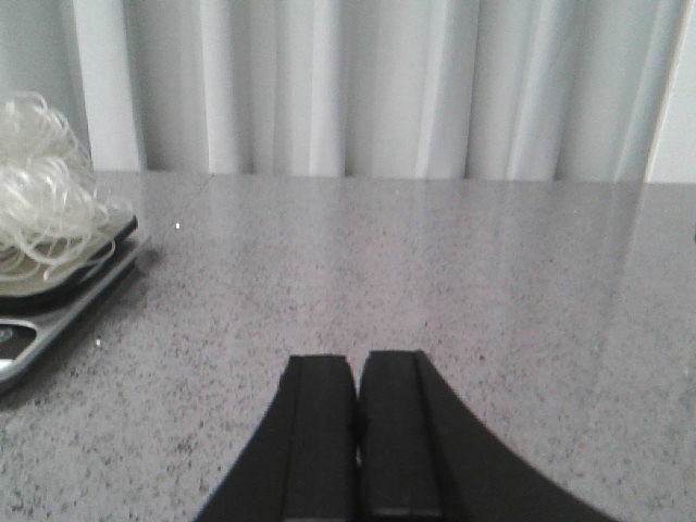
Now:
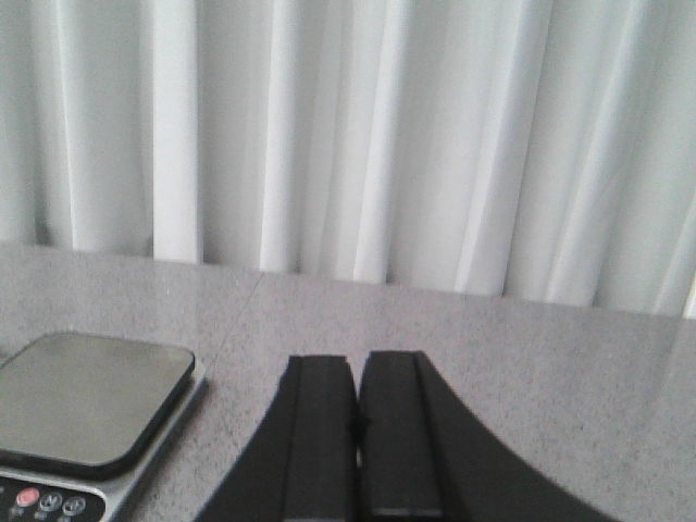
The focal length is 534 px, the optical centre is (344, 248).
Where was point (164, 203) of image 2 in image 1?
[97, 107]
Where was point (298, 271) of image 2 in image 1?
[251, 170]
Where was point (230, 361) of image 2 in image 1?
[179, 237]
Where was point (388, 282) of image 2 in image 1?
[347, 174]
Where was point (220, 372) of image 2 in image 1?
[169, 245]
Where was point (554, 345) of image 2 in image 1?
[518, 207]
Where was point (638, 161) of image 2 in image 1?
[591, 20]
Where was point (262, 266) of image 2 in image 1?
[212, 169]
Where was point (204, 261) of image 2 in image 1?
[149, 169]
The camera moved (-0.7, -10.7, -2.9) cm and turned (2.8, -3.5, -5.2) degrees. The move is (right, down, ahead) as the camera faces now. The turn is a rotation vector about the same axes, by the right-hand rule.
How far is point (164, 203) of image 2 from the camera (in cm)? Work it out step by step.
Match in image 1: (97, 107)
Lens distortion: small
Without the rotation = (97, 107) rotated by (-2.8, 3.5, 5.2) degrees = (150, 118)
Disparity in y = 118 − 203 = -85 px
Pixels from centre = 118 − 248 = -130 px
Depth = (focal length × move down − pixels from centre × move ahead) ÷ disparity = (534 × (-10.7) − (-130) × (-2.9)) ÷ (-85) = (-5713.8 − 377) ÷ (-85) = -6090.8 ÷ (-85) = 71.7 cm
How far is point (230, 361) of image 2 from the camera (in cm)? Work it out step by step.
Match in image 1: (179, 237)
Lens distortion: small
Without the rotation = (179, 237) rotated by (-2.8, 3.5, 5.2) degrees = (215, 250)
Disparity in y = 250 − 361 = -111 px
Pixels from centre = 250 − 248 = 2 px
Depth = (focal length × move down − pixels from centre × move ahead) ÷ disparity = (534 × (-10.7) − 2 × (-2.9)) ÷ (-111) = (-5713.8 − (-5.8)) ÷ (-111) = -5708 ÷ (-111) = 51.4 cm
